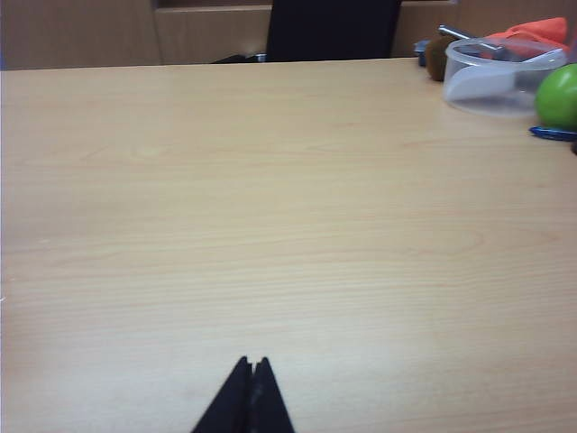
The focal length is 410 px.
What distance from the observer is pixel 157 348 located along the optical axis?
0.258 m

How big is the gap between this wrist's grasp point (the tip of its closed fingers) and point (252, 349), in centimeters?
16.8

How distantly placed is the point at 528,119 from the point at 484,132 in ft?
0.276

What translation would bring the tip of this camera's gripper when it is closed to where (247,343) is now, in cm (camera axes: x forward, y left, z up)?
(16.5, 2.0, -4.4)

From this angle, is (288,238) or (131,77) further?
(131,77)

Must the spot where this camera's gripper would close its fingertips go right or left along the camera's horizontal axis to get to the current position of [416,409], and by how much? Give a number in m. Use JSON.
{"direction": "right", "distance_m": 0.076}

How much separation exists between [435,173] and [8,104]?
2.118 feet

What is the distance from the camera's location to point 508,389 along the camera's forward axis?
9.14 inches

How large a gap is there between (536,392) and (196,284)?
22.7 centimetres

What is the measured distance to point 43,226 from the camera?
1.208ft

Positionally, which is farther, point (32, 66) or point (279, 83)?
point (32, 66)

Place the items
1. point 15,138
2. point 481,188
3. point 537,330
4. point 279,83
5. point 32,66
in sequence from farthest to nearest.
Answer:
point 32,66
point 279,83
point 15,138
point 481,188
point 537,330

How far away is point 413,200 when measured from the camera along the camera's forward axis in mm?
397

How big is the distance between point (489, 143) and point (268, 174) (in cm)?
27.6

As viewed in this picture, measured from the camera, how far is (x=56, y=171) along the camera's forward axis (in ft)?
1.494

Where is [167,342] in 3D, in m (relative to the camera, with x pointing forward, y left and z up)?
(0.262, 0.080, -0.081)

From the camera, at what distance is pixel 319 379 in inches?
9.40

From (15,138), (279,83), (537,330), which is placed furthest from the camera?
(279,83)

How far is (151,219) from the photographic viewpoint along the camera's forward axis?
1.232 feet

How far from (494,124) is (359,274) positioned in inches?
14.34

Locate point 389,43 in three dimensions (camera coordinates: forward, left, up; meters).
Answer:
(1.079, -0.252, 0.449)

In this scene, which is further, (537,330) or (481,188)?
(481,188)

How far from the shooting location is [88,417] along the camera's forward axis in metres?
0.221

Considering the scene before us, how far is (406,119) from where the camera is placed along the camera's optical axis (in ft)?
1.880

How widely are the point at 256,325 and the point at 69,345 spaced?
118mm

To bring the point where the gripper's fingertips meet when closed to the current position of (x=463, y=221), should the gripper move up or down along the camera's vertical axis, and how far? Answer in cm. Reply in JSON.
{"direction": "up", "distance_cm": 3.2}

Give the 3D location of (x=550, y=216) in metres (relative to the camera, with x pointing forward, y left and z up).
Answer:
(0.373, -0.232, -0.001)
